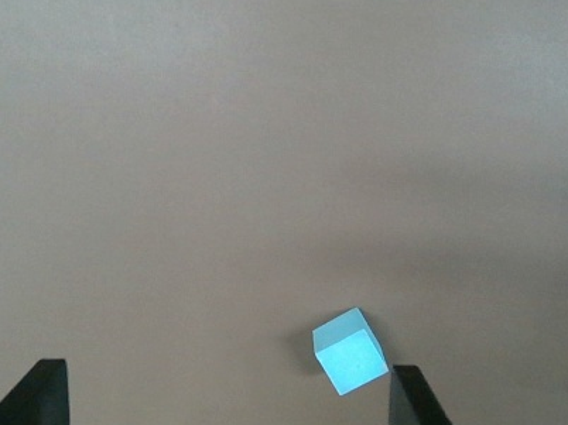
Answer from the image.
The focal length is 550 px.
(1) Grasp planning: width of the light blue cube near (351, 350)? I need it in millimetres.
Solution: Around 67 millimetres
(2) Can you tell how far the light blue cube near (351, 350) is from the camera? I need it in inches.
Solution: Around 23.2 inches
